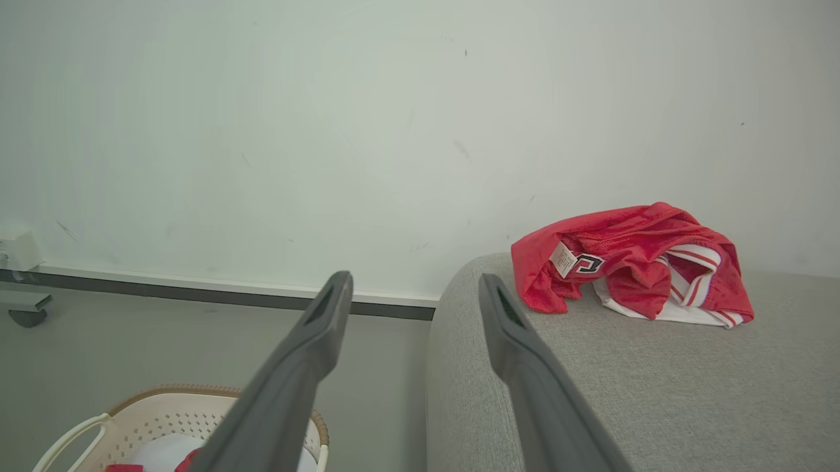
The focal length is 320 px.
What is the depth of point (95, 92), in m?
0.574
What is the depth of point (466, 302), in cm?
40.6
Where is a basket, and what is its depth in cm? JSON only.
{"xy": [182, 408], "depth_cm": 45.2}
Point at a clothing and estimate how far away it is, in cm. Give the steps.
Pixel: (663, 261)
Edges: (629, 315), (638, 206)
Size in pixels = √((638 − 629)² + (315 − 206)²) = 109 px
Real size ≈ 11.2 cm
Depth = focal length × real size / size in pixels = 320 × 11.2 / 109 = 32.9 cm
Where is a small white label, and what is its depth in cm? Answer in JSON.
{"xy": [564, 259], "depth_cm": 31.8}
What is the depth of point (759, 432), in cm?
20.8
